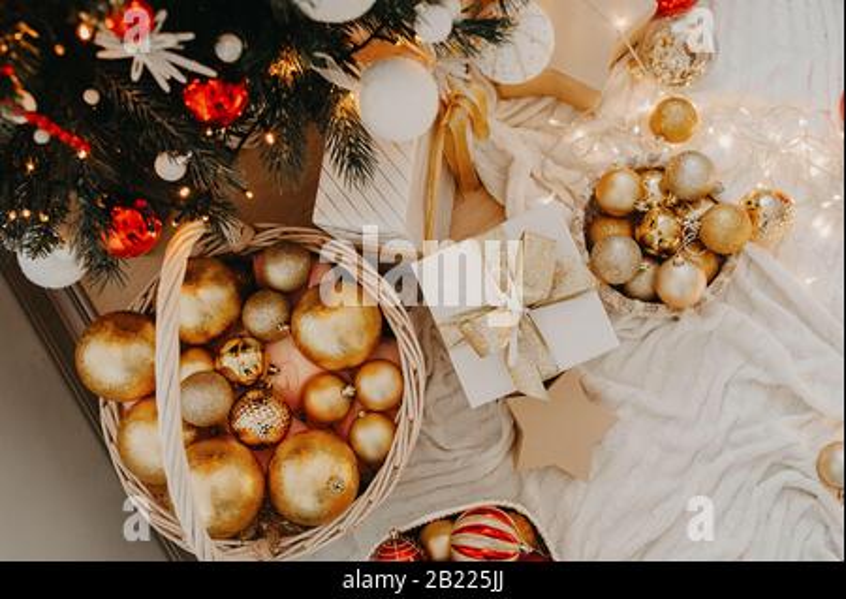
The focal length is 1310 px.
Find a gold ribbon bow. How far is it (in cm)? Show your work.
Position in the image: (517, 305)
Edges: (516, 387), (540, 235)
Span in the image = sqrt((540 - 516)**2 + (387 - 235)**2) = 154 px
Physical span ~ 17.6 cm
Distance from the camera = focal length * physical span / span in the image = 1310 * 17.6 / 154 = 149.7 cm
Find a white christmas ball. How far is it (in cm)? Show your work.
Position in the image: (399, 100)
Edges: (391, 59), (405, 139)
Span in the image = sqrt((405 - 391)**2 + (139 - 59)**2) = 81 px
Physical span ~ 8.1 cm
Distance from the camera = focal length * physical span / span in the image = 1310 * 8.1 / 81 = 131.0 cm
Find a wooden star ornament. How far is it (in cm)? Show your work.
Position in the image: (561, 429)
Edges: (517, 462), (595, 402)
Span in the image = sqrt((595 - 517)**2 + (462 - 402)**2) = 98 px
Physical span ~ 11.7 cm
Distance from the camera = focal length * physical span / span in the image = 1310 * 11.7 / 98 = 156.4 cm
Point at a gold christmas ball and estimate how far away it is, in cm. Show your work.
Position in the image: (226, 485)
Edges: (217, 440), (235, 536)
Span in the image = sqrt((235 - 217)**2 + (536 - 440)**2) = 98 px
Physical span ~ 10.8 cm
Distance from the camera = focal length * physical span / span in the image = 1310 * 10.8 / 98 = 144.4 cm
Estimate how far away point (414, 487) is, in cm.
165.1
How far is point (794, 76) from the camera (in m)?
1.67
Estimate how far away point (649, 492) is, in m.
1.58
